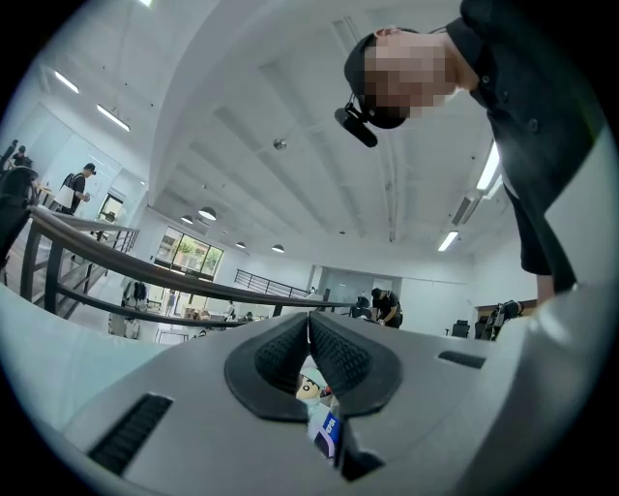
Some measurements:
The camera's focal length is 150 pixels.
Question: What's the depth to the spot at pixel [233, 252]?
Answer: ~274.1 in

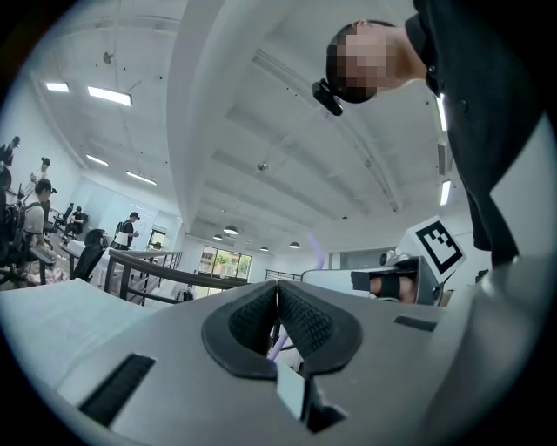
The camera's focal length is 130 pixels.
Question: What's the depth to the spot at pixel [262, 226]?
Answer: ~299.0 in

